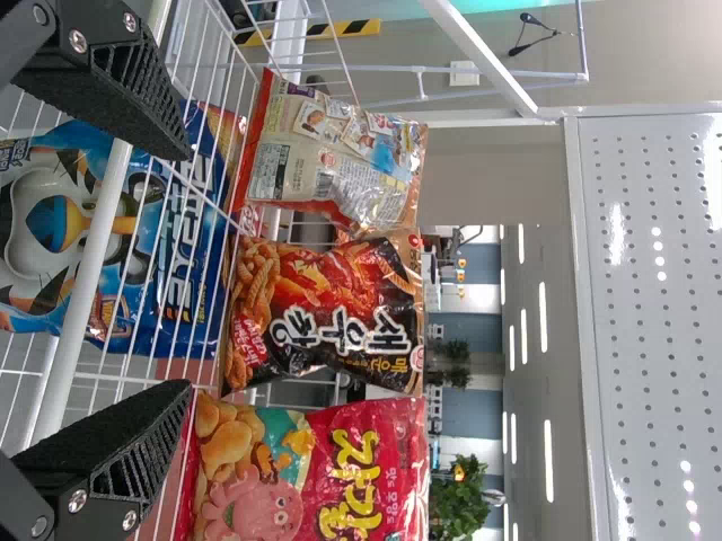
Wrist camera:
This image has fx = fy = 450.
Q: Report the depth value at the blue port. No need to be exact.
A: I'd need a view that shows the blue port, and this one doesn't.
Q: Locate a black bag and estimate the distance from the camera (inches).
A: x=326, y=311, 16 inches
